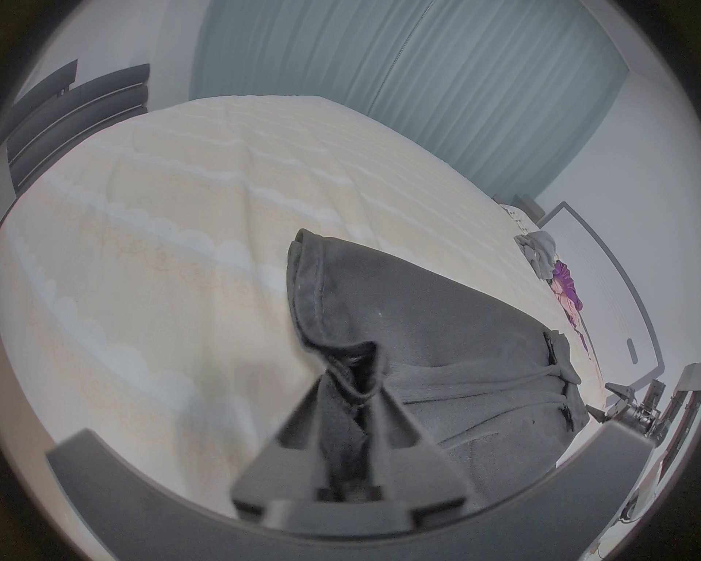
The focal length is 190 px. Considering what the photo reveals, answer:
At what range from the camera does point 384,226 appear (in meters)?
0.190

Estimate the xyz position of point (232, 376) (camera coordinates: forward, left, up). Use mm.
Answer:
(69, 51, -42)

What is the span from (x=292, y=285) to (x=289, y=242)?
34mm

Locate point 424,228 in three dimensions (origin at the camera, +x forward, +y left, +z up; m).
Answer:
(0.231, -0.096, 0.068)

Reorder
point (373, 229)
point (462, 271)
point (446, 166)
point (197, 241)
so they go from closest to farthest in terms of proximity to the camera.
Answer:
point (197, 241) < point (373, 229) < point (462, 271) < point (446, 166)

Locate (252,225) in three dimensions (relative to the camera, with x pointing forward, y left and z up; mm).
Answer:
(120, 68, 39)

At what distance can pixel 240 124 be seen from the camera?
0.211 m

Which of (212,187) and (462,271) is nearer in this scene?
(212,187)

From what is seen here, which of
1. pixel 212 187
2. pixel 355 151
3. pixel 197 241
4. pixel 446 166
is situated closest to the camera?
pixel 197 241

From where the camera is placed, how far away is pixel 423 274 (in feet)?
0.558

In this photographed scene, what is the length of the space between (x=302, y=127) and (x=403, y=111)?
1299 mm

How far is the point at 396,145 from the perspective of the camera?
558mm

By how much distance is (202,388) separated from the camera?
0.200 feet

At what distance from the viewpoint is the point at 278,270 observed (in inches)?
4.37

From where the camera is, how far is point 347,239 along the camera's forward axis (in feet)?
0.501

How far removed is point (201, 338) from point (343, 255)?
0.098 metres

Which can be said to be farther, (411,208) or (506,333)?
(411,208)

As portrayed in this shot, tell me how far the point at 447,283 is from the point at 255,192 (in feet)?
0.653

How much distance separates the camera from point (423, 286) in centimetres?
16.3

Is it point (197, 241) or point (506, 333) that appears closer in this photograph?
point (197, 241)

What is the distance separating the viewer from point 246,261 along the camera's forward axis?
0.103 metres

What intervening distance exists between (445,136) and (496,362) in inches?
64.83

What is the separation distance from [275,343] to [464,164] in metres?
1.828
